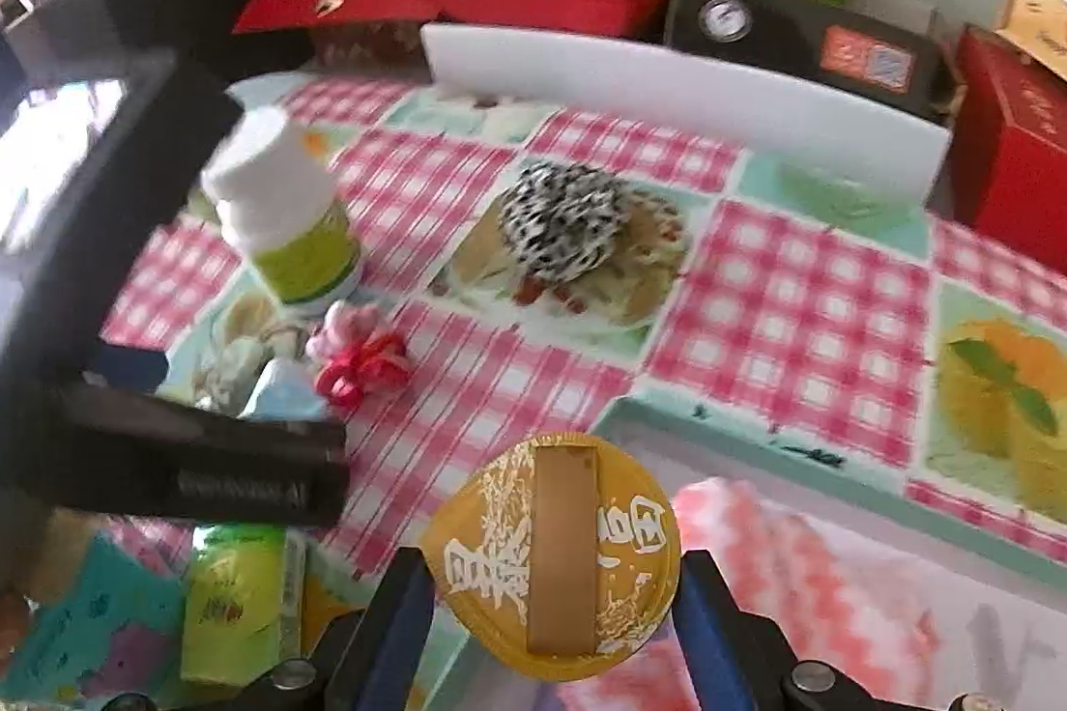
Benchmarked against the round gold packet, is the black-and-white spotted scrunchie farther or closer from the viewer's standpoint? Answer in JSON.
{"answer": "farther"}
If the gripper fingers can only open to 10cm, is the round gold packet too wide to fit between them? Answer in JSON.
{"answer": false}
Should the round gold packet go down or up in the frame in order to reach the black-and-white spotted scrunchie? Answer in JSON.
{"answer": "up"}
